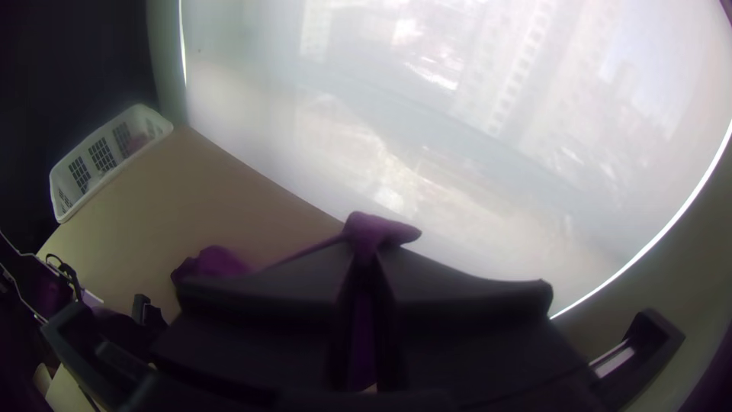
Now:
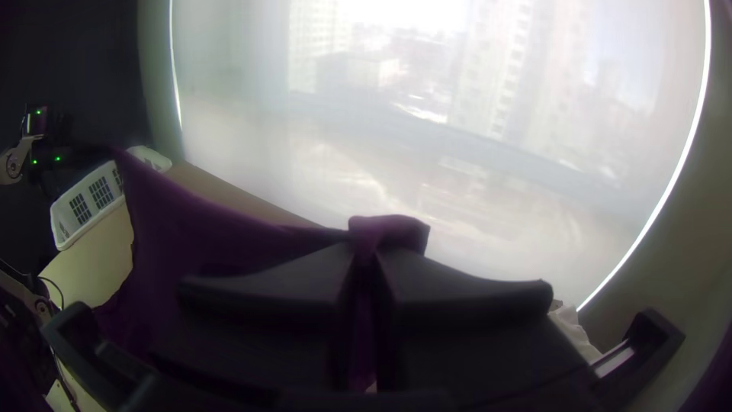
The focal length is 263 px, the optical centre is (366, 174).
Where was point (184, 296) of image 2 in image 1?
on the gripper
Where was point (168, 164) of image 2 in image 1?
[170, 128]
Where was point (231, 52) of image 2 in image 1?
[242, 15]
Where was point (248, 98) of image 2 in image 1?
[257, 64]
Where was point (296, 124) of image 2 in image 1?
[306, 98]
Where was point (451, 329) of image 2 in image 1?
on the gripper
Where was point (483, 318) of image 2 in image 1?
on the gripper
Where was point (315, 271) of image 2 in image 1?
on the gripper
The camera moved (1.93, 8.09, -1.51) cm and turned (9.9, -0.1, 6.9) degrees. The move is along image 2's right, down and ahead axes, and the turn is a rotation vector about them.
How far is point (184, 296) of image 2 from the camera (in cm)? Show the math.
Same point in image 1: it moves with the camera, so can't triangulate
Depth ~ 3.5 cm
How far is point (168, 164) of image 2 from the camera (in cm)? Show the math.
Same point in image 1: (170, 128)
Lens distortion: too large to triangulate
Depth ~ 72.3 cm
